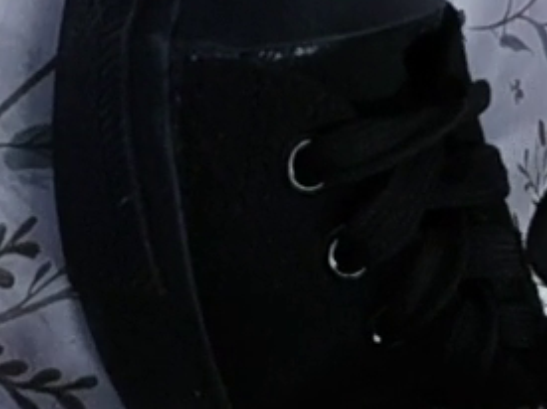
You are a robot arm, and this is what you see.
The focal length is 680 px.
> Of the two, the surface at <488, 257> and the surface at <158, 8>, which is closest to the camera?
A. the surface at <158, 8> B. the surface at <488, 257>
A. the surface at <158, 8>
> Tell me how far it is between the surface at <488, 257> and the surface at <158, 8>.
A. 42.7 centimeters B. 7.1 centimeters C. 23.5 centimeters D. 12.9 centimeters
B. 7.1 centimeters
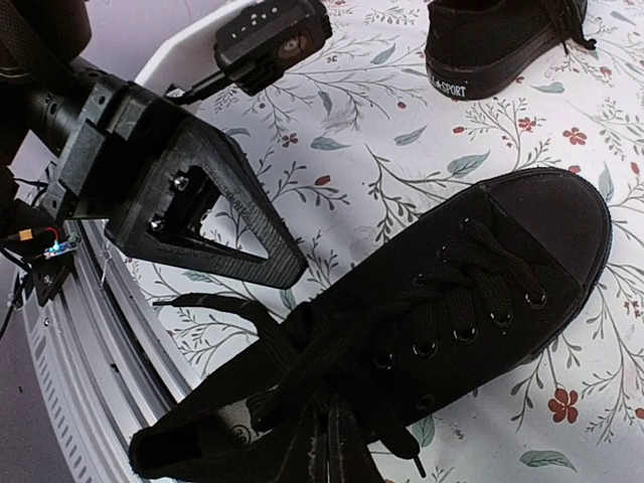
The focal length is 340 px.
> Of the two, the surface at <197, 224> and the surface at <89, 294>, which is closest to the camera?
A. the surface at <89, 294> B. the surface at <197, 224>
B. the surface at <197, 224>
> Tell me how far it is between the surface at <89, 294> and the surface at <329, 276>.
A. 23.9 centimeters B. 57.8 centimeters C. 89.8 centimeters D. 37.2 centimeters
A. 23.9 centimeters
